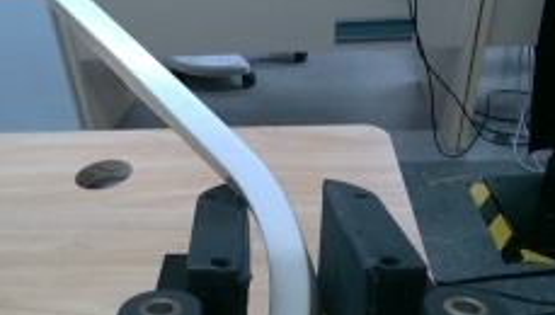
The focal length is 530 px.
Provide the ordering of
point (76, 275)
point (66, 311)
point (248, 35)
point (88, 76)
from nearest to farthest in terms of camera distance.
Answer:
point (66, 311) < point (76, 275) < point (248, 35) < point (88, 76)

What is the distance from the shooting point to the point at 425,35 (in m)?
1.455

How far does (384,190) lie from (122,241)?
0.200 m

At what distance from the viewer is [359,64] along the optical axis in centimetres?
224.9

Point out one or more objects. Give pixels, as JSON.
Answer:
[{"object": "ring", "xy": [260, 216]}]

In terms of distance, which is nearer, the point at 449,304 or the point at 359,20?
the point at 449,304

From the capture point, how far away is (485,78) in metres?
2.141

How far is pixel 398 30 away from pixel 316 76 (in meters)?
0.720

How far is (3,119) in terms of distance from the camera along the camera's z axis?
1.665m

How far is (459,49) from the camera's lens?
1484 millimetres

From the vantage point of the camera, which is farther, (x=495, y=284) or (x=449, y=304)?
(x=495, y=284)

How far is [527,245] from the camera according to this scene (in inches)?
49.67

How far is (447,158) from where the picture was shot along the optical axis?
1.646m

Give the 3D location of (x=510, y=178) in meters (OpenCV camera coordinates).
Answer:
(0.634, 0.059, 1.489)

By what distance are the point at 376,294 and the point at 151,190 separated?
36.7 cm

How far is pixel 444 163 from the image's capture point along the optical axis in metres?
1.629

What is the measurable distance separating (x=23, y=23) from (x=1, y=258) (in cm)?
134.4

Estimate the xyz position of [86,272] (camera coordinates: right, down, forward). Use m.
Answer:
(-0.127, 0.076, 0.336)
